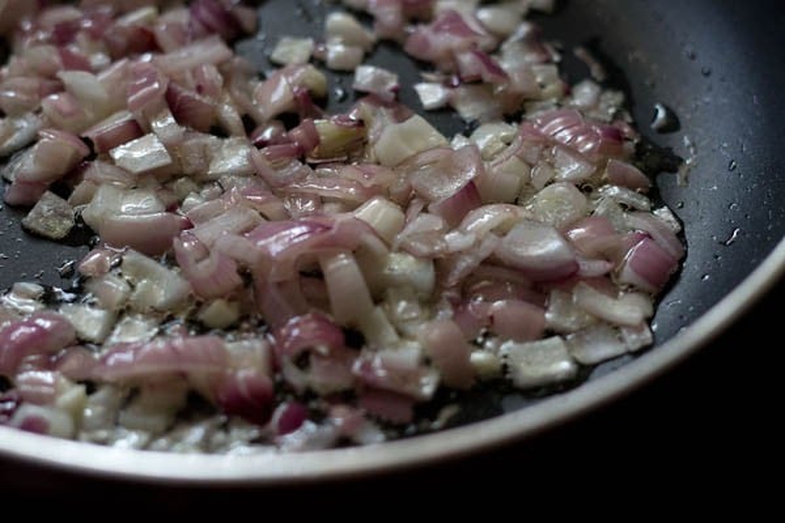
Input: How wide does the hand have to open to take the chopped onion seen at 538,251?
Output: 1.0 cm
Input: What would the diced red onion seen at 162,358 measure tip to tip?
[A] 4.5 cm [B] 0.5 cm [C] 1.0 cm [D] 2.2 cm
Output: [D] 2.2 cm
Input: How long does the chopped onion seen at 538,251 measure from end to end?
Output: 1.4 cm
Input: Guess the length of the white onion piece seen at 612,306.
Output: 1.4 cm
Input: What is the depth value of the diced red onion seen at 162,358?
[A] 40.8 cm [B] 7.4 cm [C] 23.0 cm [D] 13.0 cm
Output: [C] 23.0 cm
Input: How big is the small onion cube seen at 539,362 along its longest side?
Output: 1.2 cm
